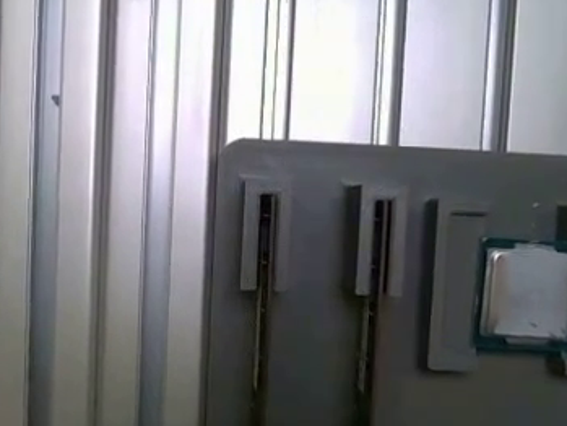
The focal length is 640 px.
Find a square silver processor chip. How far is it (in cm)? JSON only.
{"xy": [532, 282], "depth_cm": 21.0}
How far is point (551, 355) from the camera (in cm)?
22.1
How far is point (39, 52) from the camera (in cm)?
22.1
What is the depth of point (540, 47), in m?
0.226
